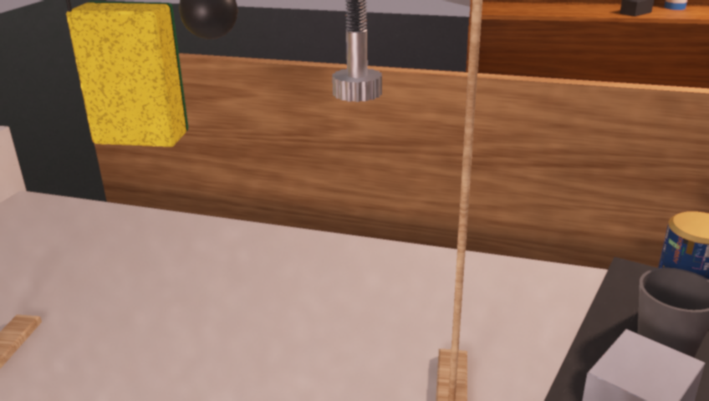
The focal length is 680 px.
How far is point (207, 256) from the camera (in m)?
0.91
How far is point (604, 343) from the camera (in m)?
0.74
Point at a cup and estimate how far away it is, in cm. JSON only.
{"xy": [670, 319], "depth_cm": 66.0}
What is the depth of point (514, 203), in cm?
110.6
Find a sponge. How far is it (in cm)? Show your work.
Pixel: (130, 72)
Opposite edges: (80, 80), (180, 67)
Apparent size = √((180 − 80)² + (80 − 67)²) = 101 px
True size ≈ 7.9 cm
Distance from the camera = focal length × true size ÷ apparent size = 680 × 7.9 ÷ 101 = 53.2 cm
